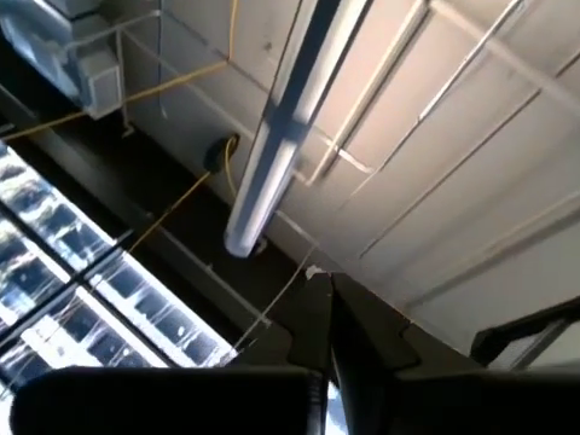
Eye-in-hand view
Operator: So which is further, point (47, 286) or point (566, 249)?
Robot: point (47, 286)
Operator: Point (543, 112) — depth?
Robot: ~1.60 m
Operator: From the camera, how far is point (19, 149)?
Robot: ~3.48 m
